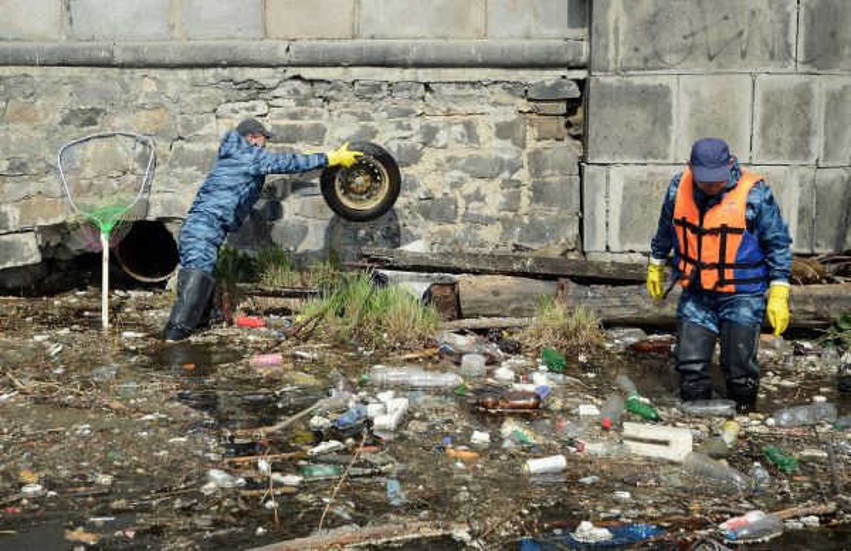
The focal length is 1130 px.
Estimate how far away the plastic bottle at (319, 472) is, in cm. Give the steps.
Edge pixels: (301, 470), (342, 470)
Physical span: about 18.8 cm
Apparent span = 342 - 301 = 41 px
Distance = focal length * physical span / apparent span = 1130 * 18.8 / 41 = 518.1 cm
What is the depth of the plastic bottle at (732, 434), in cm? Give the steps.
Edge pixels: (737, 421), (726, 444)
Physical span: about 13.3 cm
Apparent span = sqrt((737 - 726)^2 + (444 - 421)^2) = 25 px
Distance = focal length * physical span / apparent span = 1130 * 13.3 / 25 = 601.2 cm
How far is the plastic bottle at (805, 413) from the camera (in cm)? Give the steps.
Edge pixels: (772, 418), (837, 410)
Physical span: about 35.1 cm
Apparent span = sqrt((837 - 772)^2 + (418 - 410)^2) = 65 px
Distance = focal length * physical span / apparent span = 1130 * 35.1 / 65 = 610.2 cm
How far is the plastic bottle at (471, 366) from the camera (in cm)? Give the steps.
Edge pixels: (459, 367), (486, 367)
Physical span: about 16.3 cm
Apparent span = 486 - 459 = 27 px
Distance = focal length * physical span / apparent span = 1130 * 16.3 / 27 = 682.2 cm
